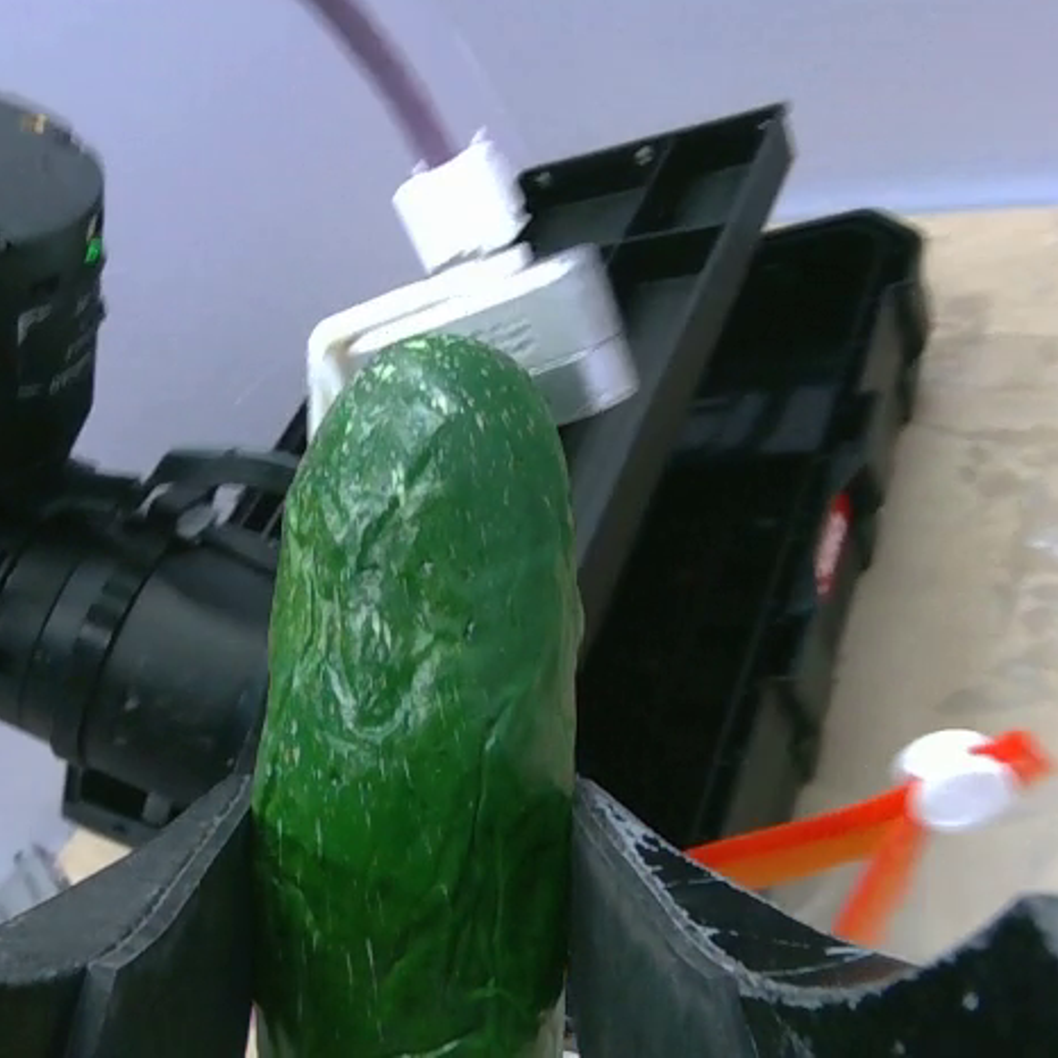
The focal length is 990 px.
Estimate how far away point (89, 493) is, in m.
0.198
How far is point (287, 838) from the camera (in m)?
0.115
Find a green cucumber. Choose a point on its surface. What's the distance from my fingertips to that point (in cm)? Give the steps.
Where the fingertips would meet: at (415, 770), depth ≈ 14.6 cm
Green cucumber: at (416, 741), depth ≈ 11.2 cm
Forward = object depth − fingertip depth = 11.2 − 14.6 = -3.4 cm
Right of the fingertips ≈ 0.1 cm
Down from the fingertips ≈ -1.2 cm
Straight-line distance = √(forward² + right² + down²) = √((-3.4)² + 0.1² + (-1.2)²) = 3.6 cm
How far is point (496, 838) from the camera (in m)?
0.113
